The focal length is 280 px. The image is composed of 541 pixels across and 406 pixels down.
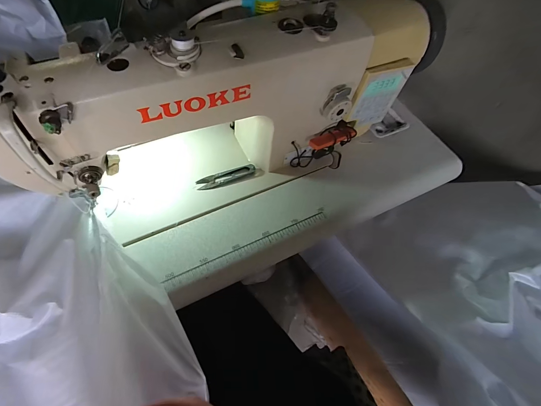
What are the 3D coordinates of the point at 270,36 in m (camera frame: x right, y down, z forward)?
(-0.002, -0.190, 0.315)

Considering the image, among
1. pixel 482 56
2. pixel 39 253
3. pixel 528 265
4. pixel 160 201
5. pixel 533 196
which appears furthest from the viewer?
pixel 482 56

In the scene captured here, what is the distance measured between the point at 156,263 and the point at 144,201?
112mm

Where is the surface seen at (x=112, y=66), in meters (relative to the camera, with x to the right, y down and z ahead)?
(-0.160, -0.138, 0.267)

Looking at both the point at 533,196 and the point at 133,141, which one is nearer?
the point at 133,141

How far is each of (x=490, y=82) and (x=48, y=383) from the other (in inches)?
38.24

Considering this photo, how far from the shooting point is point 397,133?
582 millimetres

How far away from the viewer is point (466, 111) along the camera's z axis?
752 millimetres

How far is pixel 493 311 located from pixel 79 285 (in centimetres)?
63.2

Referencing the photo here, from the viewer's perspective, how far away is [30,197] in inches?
14.68

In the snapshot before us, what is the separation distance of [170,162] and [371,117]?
1.180 ft

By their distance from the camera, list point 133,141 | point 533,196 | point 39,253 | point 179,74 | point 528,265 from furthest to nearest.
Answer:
point 533,196 > point 528,265 > point 39,253 > point 133,141 > point 179,74

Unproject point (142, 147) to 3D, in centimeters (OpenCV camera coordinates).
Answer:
(-23.5, -10.3, 49.3)

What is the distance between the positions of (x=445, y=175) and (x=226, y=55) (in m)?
0.47

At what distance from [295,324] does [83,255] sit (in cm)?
93.3

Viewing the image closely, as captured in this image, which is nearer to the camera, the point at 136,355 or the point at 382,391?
the point at 136,355

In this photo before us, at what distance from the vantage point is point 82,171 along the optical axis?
0.30 meters

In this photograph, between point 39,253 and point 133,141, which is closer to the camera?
point 133,141

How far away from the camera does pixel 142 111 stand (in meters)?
0.28

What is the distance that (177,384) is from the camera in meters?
0.36

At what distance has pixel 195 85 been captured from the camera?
28.7 centimetres

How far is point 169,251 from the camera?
40.4 cm

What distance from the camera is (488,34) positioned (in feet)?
2.21
